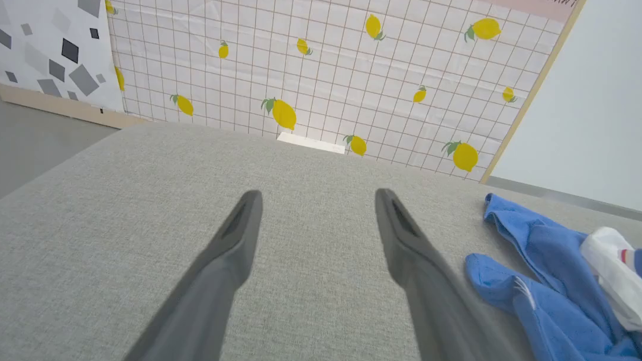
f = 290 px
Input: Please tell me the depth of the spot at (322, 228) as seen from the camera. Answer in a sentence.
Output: From the lens, the spot at (322, 228) is about 272 millimetres away.
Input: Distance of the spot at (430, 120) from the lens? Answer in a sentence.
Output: Along the camera's viewing axis, the spot at (430, 120) is 876 millimetres out.
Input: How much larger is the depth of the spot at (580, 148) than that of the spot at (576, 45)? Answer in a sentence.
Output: The depth of the spot at (580, 148) exceeds that of the spot at (576, 45) by 166 millimetres.
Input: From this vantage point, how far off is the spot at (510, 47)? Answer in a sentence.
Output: As far as I can tell, the spot at (510, 47) is 752 millimetres from the camera.
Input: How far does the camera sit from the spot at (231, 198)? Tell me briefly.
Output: The spot at (231, 198) sits 286 millimetres from the camera.
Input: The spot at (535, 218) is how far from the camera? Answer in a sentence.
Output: The range from the camera to the spot at (535, 218) is 319 millimetres.
